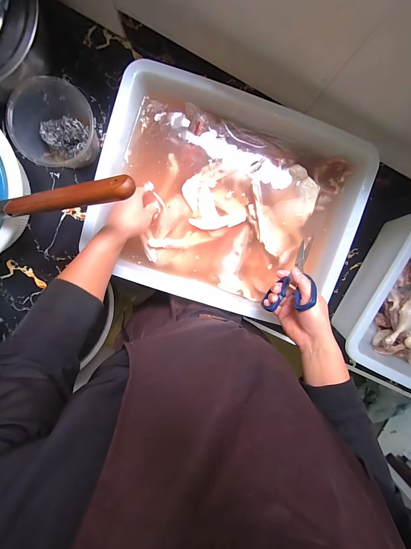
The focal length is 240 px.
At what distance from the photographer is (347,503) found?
0.19 meters

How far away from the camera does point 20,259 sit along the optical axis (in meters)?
0.58

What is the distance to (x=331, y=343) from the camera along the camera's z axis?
370mm

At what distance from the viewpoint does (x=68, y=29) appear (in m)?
0.49

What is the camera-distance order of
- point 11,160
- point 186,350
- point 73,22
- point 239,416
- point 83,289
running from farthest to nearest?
point 73,22
point 11,160
point 83,289
point 186,350
point 239,416

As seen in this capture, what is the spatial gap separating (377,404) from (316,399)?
0.98 metres

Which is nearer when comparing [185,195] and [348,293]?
[185,195]

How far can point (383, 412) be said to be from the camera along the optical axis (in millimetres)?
1040

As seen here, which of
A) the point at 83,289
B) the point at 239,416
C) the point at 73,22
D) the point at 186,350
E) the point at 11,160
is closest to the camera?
the point at 239,416

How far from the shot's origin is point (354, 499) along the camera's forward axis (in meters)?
0.20

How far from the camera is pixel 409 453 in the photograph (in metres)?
1.13

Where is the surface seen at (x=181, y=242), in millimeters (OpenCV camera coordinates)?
(-51, -67, 509)

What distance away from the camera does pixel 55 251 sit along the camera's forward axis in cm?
59.1

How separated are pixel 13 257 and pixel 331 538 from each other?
2.360 ft

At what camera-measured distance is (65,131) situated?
0.49 m

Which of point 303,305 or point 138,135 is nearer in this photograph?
point 303,305

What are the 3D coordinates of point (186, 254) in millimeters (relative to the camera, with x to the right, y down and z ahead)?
(-40, -44, 525)

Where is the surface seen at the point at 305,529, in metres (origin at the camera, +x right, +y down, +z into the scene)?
(0.066, 0.167, 0.158)

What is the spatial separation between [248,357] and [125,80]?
18.88 inches

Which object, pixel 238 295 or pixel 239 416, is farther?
pixel 238 295

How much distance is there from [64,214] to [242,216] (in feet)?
1.36

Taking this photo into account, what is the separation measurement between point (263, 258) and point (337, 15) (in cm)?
49.5

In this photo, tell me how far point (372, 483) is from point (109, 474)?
23.8cm
